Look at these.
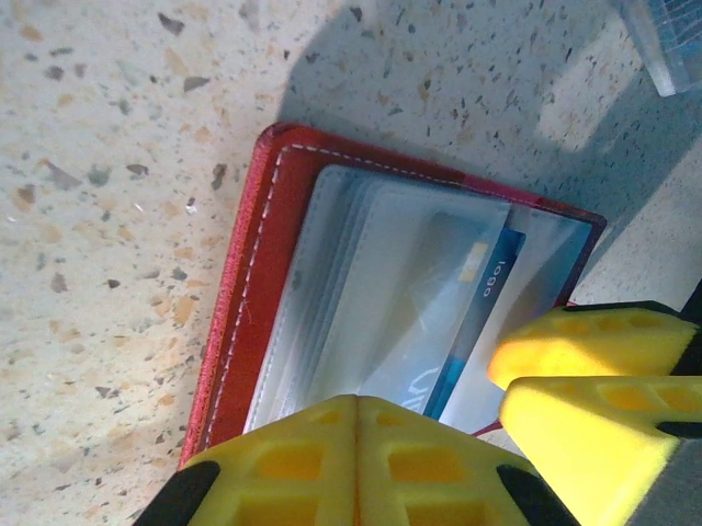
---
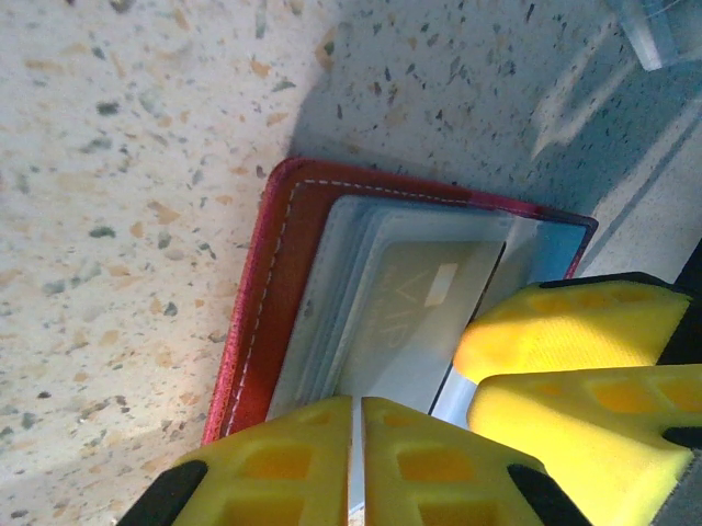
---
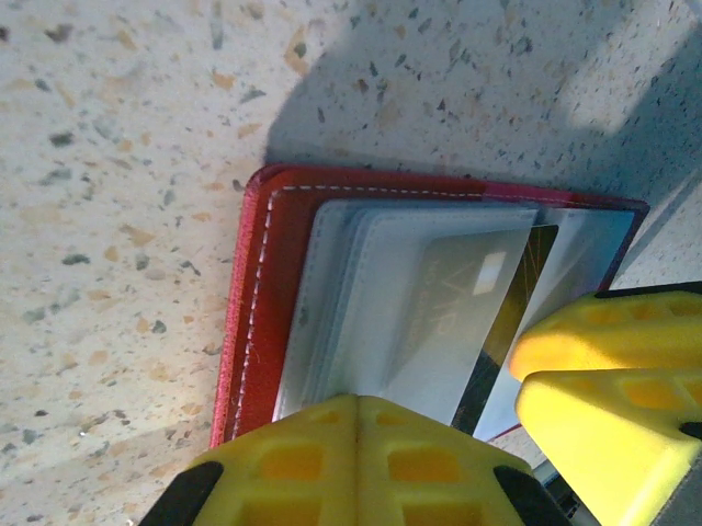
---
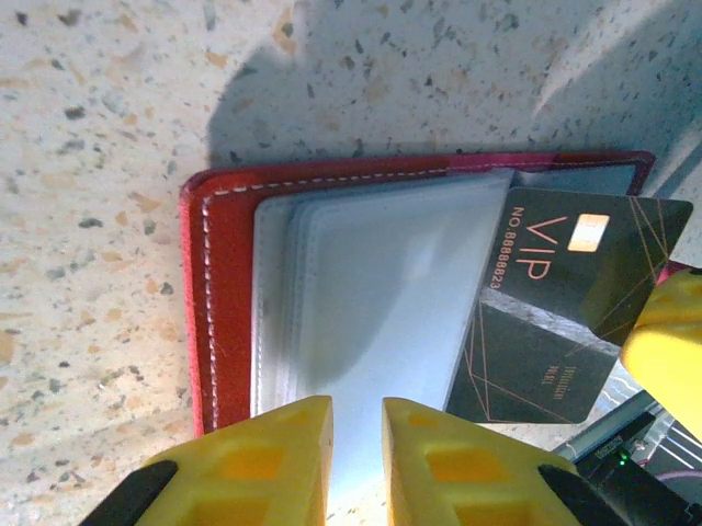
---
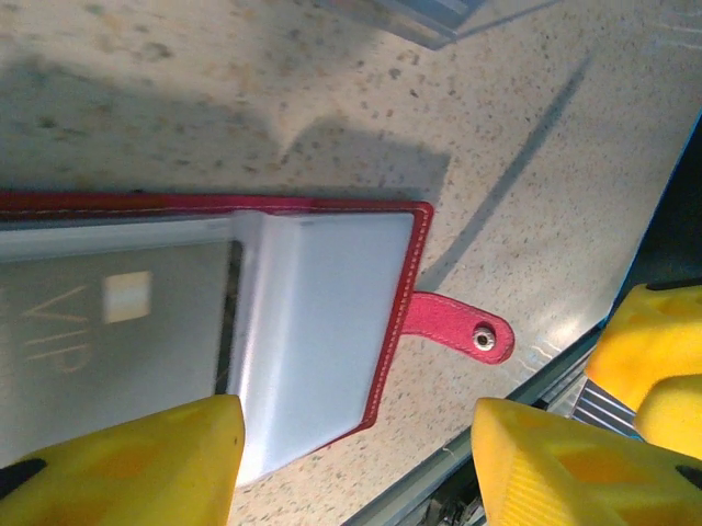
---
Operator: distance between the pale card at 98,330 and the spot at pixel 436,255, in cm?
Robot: 13.7 centimeters.
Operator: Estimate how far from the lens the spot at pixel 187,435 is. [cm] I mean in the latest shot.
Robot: 7.1 centimeters.
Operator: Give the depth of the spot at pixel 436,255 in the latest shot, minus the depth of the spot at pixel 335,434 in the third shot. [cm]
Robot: 11.9 centimeters.
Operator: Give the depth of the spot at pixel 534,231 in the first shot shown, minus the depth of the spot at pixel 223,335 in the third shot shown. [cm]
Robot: 5.6 centimeters.
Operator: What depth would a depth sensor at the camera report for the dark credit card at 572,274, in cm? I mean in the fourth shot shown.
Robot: 12.3 centimeters.
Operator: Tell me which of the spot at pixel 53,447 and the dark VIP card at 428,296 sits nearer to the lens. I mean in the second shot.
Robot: The spot at pixel 53,447.
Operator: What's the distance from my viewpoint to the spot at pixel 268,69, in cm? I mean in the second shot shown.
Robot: 6.1 centimeters.
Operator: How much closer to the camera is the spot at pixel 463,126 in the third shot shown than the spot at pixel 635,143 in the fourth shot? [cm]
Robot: 6.2 centimeters.
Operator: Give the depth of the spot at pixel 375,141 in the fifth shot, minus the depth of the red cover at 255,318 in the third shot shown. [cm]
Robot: 6.4 centimeters.
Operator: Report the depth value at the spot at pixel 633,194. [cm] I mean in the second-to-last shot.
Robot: 15.6 centimeters.
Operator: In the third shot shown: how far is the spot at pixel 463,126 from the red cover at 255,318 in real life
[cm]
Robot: 5.7 centimeters.
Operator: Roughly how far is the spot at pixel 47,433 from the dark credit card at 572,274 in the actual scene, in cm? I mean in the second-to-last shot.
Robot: 13.0 centimeters.
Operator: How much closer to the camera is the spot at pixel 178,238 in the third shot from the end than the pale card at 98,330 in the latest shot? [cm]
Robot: 2.6 centimeters.
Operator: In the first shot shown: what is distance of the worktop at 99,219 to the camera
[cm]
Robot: 6.0 centimeters.
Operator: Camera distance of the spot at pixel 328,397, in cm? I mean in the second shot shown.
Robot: 8.7 centimeters.
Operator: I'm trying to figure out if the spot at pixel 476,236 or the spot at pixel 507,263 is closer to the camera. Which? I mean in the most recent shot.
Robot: The spot at pixel 476,236.
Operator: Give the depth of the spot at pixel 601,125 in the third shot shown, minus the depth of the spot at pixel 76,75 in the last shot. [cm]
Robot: 4.6 centimeters.
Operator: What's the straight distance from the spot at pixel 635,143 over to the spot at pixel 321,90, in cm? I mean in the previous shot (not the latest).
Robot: 13.2 centimeters.
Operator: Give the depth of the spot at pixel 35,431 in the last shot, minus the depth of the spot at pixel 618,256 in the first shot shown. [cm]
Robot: -15.1 centimeters.
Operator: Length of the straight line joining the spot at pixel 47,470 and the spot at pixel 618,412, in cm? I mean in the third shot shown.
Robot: 11.4 centimeters.
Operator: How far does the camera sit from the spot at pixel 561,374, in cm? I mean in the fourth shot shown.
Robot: 14.0 centimeters.
